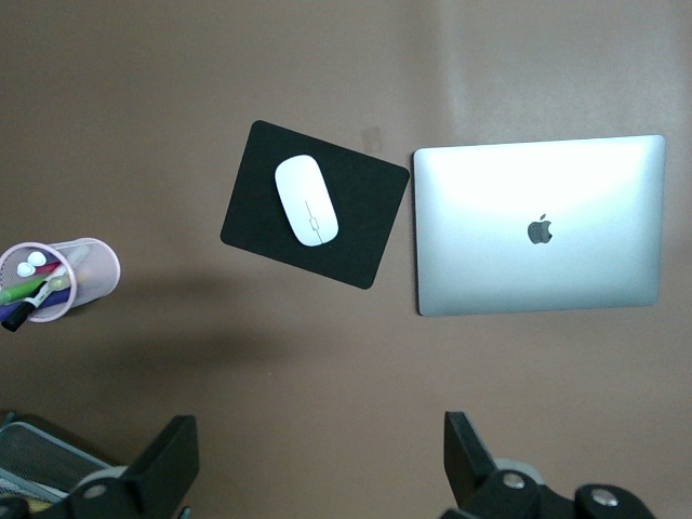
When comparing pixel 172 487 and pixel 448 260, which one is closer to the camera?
pixel 172 487

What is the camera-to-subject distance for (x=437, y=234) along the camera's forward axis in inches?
20.54

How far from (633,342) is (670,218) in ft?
0.532

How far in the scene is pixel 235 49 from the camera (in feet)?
1.655

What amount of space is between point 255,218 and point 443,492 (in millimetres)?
455

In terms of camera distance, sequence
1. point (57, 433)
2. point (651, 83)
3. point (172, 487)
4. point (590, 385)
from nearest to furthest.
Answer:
1. point (172, 487)
2. point (651, 83)
3. point (590, 385)
4. point (57, 433)

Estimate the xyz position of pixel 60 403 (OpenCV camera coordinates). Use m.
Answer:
(-0.406, 0.196, 0.582)

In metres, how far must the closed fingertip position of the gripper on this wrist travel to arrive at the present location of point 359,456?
0.462

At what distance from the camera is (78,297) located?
1.584 feet

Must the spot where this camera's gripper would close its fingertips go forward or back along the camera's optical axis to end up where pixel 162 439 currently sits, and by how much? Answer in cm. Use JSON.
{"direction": "back", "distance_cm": 3.5}

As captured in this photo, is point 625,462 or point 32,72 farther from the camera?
point 625,462

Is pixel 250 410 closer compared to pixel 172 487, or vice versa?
pixel 172 487

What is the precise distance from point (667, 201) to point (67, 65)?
29.96 inches

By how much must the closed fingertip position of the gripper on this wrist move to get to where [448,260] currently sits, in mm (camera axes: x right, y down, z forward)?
(134, -67, 362)

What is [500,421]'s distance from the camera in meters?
0.562

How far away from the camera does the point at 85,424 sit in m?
0.585

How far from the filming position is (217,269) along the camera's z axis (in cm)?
54.6

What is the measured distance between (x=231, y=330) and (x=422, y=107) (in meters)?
0.374

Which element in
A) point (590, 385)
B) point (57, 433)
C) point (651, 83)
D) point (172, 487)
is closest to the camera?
point (172, 487)

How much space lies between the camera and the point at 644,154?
499 mm

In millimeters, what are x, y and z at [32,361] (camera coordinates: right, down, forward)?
(-437, 135, 574)

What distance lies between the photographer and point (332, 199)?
0.526 metres

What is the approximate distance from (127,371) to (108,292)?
11.3 centimetres

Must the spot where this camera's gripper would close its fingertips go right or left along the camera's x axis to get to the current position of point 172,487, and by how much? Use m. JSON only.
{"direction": "left", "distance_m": 0.044}

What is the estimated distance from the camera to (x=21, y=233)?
1.796 ft

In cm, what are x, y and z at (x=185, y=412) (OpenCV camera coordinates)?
(-22.7, 20.6, 57.7)

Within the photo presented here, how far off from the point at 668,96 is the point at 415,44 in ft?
1.008
